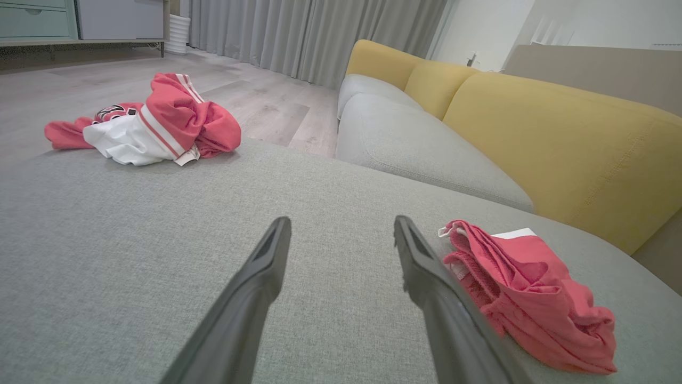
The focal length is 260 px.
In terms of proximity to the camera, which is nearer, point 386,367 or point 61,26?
point 386,367

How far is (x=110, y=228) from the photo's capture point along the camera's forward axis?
21.8 cm

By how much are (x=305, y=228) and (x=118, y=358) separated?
0.176 metres

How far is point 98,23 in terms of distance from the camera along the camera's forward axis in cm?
161.5

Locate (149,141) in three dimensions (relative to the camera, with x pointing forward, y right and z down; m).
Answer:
(0.296, -0.223, -0.074)

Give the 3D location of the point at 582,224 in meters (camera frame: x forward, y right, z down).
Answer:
(0.695, 0.664, 0.054)

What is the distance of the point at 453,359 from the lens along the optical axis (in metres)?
0.058

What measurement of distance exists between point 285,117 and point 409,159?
143.3 centimetres

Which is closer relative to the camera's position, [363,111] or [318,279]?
[318,279]

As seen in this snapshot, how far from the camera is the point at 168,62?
7.520 feet

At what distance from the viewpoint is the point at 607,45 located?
125.2 centimetres

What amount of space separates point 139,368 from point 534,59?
77.55 inches

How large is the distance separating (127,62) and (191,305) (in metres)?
2.644

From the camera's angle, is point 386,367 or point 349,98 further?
point 349,98

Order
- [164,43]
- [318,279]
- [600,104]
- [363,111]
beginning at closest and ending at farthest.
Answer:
1. [318,279]
2. [600,104]
3. [363,111]
4. [164,43]

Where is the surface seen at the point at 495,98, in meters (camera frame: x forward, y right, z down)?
(1.172, 0.703, -0.486)

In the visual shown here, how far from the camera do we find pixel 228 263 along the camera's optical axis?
221 mm

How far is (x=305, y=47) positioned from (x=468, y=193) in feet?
11.099

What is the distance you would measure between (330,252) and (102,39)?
247.4 cm

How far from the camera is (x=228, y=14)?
123.06 inches

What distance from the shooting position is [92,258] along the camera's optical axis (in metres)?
0.192

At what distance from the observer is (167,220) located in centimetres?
24.0

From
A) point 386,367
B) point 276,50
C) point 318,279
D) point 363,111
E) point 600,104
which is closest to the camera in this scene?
point 386,367
